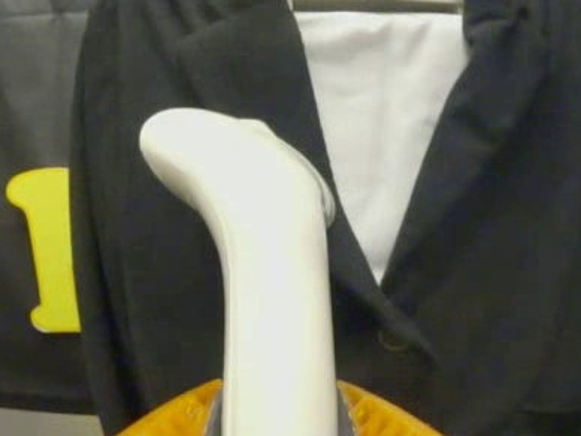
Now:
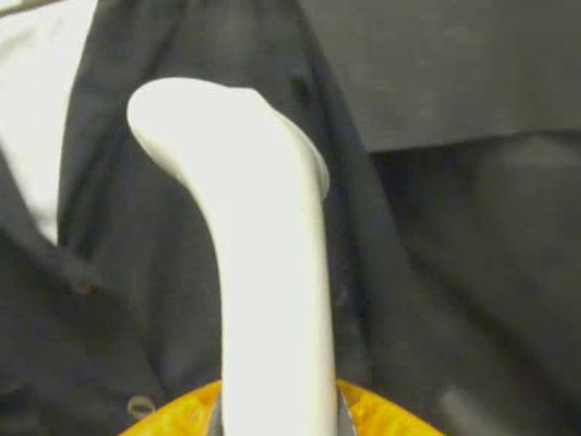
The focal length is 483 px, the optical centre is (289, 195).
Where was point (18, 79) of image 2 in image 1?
[362, 88]
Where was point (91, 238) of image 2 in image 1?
[423, 291]
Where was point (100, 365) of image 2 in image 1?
hidden
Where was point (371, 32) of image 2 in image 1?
out of view
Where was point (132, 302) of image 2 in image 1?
[441, 367]
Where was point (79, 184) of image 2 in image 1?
[430, 230]
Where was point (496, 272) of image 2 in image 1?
out of view
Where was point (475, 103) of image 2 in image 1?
out of view
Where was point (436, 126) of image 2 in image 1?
out of view
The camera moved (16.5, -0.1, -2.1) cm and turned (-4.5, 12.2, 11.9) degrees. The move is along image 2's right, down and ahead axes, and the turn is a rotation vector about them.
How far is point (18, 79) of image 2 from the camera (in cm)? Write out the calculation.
Match in image 1: (362, 88)
Lens distortion: too large to triangulate
Depth ≈ 30.3 cm
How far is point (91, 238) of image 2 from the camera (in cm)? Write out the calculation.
Match in image 1: (423, 291)
Lens distortion: too large to triangulate
Depth ≈ 31.2 cm
